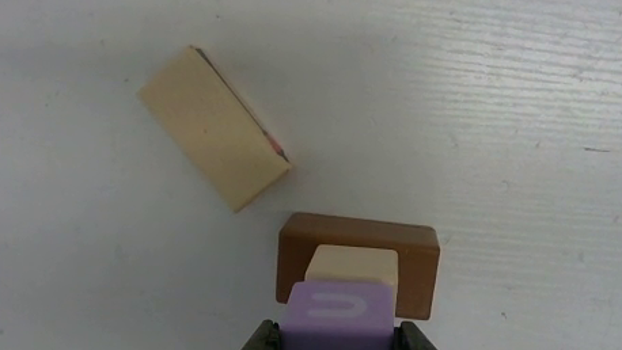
Operator: If the image's left-right axis were kept as is, which side of the small purple wooden cube seen at column 336, row 326 would the small light tan block seen at column 189, row 98 be on: left or right?
Robot: left
Operator: To give the small light tan block seen at column 189, row 98 more sideways clearance from the dark brown wooden block seen at column 306, row 231, which way should the small light tan block seen at column 189, row 98 be slid in the image, right or left?
Robot: left
Operator: Reading the image from its top edge downward, does the small light tan block seen at column 189, row 98 come after the dark brown wooden block seen at column 306, row 231?
Robot: no
